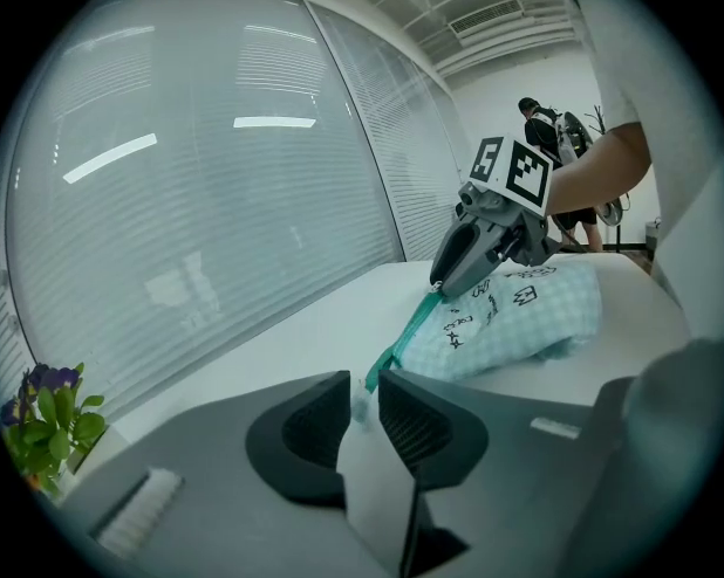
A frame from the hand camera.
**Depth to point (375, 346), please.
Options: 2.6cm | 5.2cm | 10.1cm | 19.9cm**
19.9cm

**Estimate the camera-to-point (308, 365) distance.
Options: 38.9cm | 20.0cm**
20.0cm

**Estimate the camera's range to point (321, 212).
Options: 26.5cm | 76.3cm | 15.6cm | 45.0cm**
45.0cm

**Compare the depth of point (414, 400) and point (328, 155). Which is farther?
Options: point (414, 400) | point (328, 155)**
point (328, 155)

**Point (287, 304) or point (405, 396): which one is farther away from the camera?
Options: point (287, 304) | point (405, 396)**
point (287, 304)

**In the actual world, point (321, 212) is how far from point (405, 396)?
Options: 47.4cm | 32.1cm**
47.4cm

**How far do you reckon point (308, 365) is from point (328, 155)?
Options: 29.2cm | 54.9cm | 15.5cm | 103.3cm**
54.9cm

